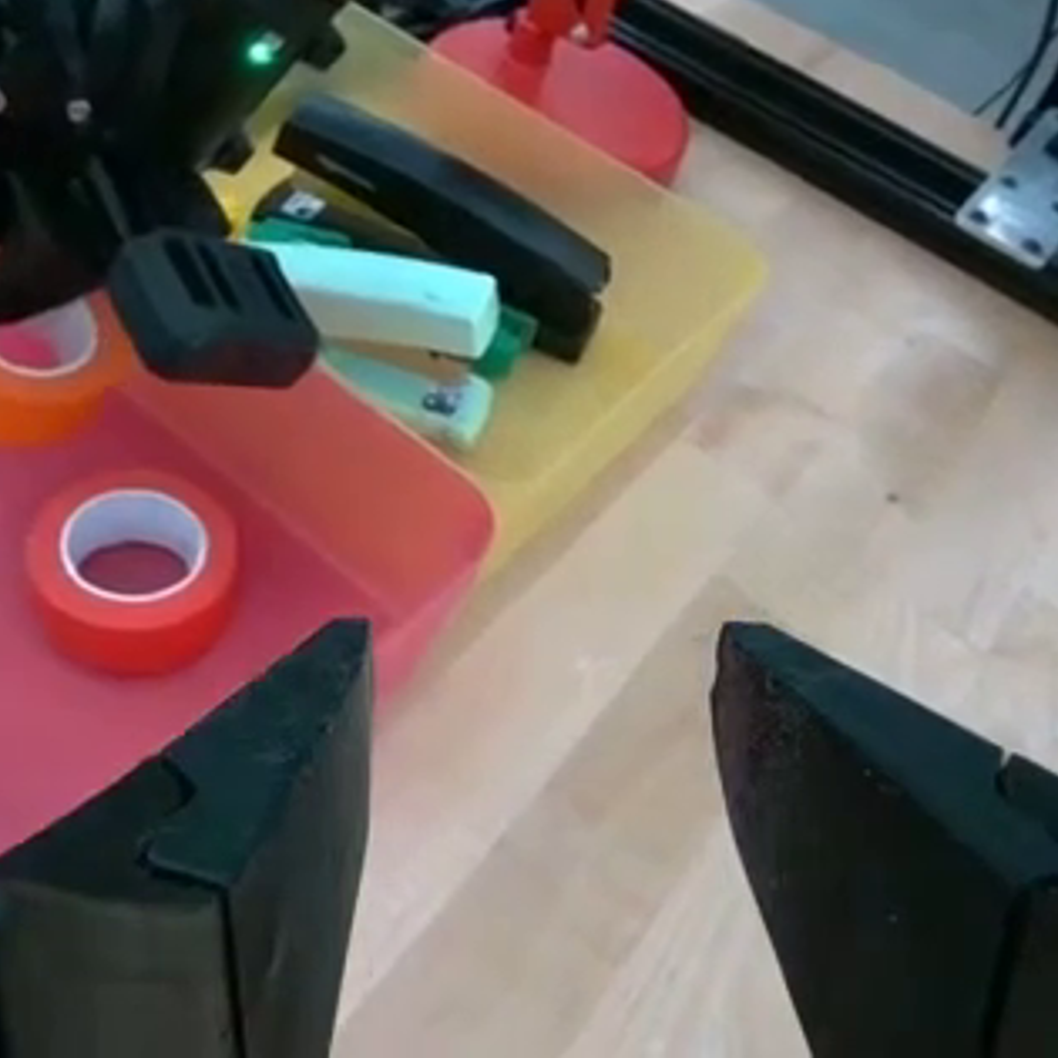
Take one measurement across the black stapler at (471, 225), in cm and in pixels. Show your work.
Physical size ≈ 14.8 cm
Opposite edges: (305, 100), (595, 318)
Apparent size = √((595 − 305)² + (318 − 100)²) = 363 px
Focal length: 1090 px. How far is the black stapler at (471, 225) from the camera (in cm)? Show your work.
Depth = focal length × physical size / apparent size = 1090 × 14.8 / 363 = 44.4 cm
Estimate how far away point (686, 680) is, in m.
0.37
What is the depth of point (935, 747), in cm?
7.7
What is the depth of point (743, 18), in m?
0.72
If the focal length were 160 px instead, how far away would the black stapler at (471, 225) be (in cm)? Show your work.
Depth = focal length × physical size / apparent size = 160 × 14.8 / 363 = 6.5 cm
